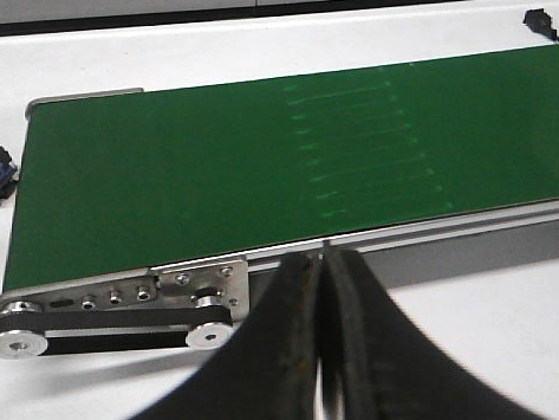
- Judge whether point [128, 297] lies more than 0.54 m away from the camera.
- no
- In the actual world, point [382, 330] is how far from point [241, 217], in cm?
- roughly 26.5 cm
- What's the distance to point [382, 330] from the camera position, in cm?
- roughly 8.6 cm
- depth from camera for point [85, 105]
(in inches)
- roughly 16.1 in
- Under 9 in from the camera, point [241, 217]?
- no
